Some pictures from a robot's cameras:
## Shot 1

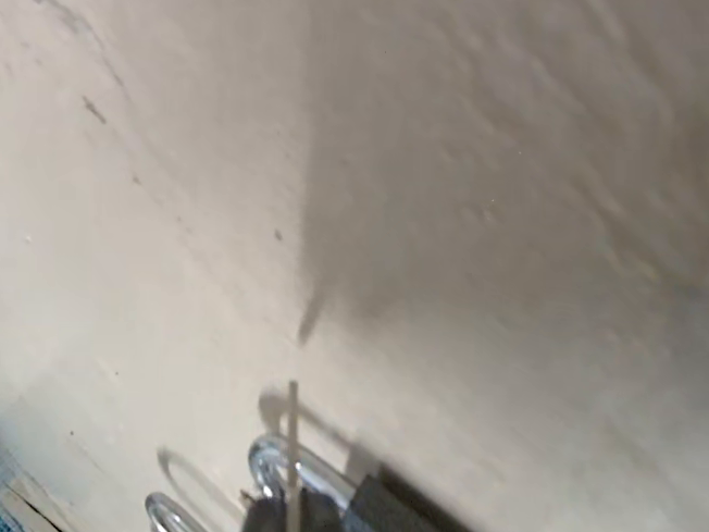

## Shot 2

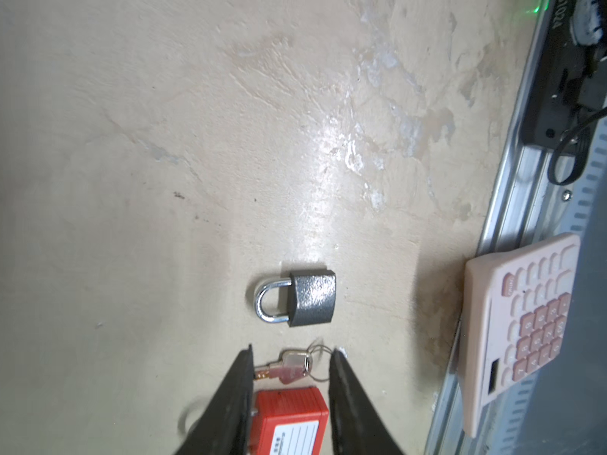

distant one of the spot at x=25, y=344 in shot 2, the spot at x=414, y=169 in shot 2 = The spot at x=414, y=169 in shot 2.
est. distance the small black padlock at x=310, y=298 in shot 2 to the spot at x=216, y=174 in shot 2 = 8.7 cm.
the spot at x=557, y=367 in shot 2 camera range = 29.4 cm.
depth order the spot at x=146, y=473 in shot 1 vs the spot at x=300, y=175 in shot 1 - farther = The spot at x=146, y=473 in shot 1.
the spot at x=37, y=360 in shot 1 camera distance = 25.4 cm.
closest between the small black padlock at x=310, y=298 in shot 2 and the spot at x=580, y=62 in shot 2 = The small black padlock at x=310, y=298 in shot 2.
